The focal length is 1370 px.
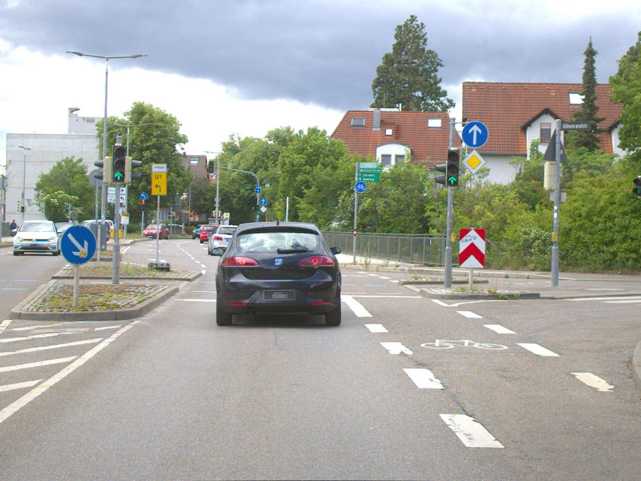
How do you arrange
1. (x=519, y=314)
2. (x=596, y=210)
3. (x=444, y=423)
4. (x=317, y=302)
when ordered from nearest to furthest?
(x=444, y=423) < (x=317, y=302) < (x=519, y=314) < (x=596, y=210)

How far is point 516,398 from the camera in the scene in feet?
37.3

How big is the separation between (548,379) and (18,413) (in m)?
5.14

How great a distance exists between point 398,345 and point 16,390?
5614mm

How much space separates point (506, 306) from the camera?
24.6 metres

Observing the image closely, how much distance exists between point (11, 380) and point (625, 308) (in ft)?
48.0

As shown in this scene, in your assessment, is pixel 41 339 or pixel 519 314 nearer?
pixel 41 339

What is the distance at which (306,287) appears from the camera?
17.8 m

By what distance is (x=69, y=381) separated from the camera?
40.8 feet

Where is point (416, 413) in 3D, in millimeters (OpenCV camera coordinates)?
(737, 1310, 10521)

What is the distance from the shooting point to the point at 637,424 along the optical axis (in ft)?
33.8

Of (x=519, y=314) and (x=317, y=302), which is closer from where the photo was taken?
(x=317, y=302)

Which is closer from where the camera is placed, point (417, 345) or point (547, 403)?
point (547, 403)

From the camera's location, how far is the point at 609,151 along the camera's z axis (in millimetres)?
78724

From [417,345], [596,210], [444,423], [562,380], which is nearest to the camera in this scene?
[444,423]

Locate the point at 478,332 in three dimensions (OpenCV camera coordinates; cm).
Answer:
(209, 121, 1824)

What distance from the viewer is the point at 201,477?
799 centimetres

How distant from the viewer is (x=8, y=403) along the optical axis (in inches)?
431

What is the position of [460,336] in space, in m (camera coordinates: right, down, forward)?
(1.79, 1.22, 17.58)

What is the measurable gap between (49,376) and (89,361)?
4.32 ft

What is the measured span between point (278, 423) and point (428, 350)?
580cm

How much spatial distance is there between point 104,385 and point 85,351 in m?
3.41

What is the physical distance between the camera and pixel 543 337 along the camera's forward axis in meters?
17.7
